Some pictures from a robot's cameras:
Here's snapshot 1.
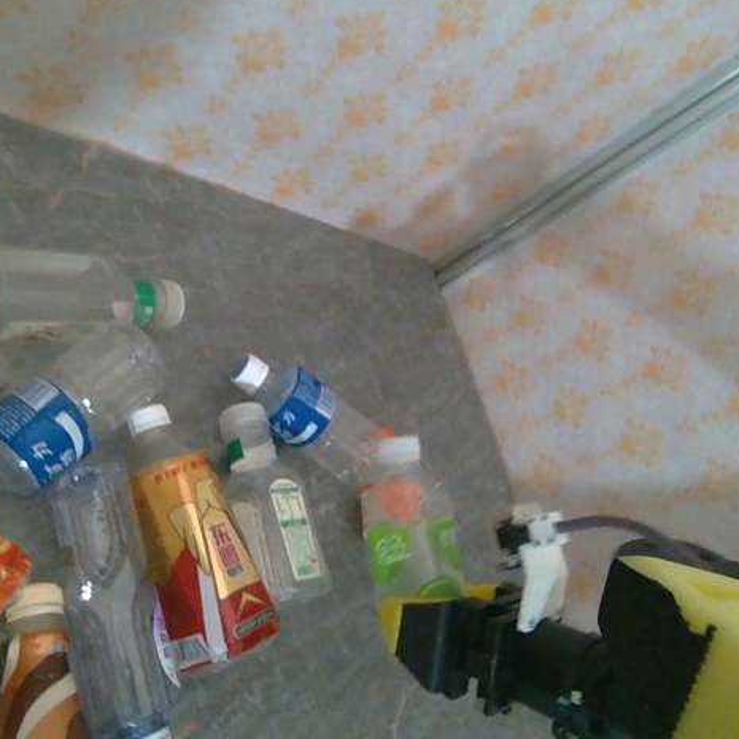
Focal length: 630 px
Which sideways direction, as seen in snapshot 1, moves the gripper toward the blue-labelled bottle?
left
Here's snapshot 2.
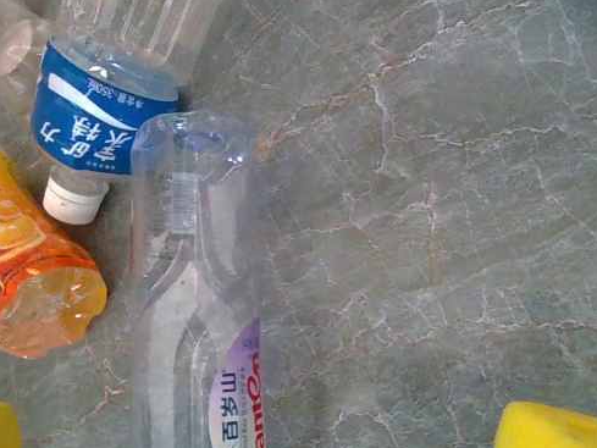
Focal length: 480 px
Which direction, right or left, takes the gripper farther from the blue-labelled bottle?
right
